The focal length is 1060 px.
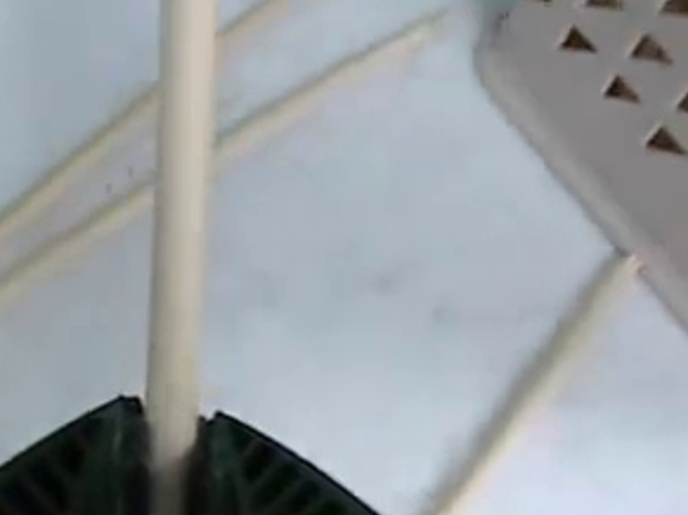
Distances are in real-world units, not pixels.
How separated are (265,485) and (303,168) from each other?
16.1 cm

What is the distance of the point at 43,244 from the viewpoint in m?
0.254

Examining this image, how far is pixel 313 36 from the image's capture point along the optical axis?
29.3cm

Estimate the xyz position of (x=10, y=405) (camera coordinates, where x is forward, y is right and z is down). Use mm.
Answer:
(235, -76, 34)

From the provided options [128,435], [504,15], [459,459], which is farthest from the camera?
[504,15]

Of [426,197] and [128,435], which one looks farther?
[426,197]

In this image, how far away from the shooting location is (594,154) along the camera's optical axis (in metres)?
0.273

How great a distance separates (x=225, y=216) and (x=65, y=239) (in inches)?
1.58

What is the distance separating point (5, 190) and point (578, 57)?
0.462 feet

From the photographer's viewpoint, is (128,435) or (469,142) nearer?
(128,435)

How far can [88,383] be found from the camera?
240 mm

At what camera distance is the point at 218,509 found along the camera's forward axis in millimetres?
119

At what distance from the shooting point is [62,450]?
0.398 feet

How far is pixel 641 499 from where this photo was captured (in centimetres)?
24.9

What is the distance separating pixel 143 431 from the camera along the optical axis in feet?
0.439

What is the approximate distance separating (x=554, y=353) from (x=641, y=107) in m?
0.060

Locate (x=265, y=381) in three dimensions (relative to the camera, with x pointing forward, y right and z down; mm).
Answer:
(247, -18, 29)

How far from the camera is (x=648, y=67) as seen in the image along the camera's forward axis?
0.240 meters

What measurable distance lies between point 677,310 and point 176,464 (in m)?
0.170

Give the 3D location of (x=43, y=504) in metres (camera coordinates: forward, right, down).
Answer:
(0.110, -0.032, 0.026)

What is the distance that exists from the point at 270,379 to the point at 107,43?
0.103 metres

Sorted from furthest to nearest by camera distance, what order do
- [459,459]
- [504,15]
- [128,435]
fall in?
[504,15] > [459,459] > [128,435]

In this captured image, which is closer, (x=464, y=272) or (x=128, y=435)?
(x=128, y=435)
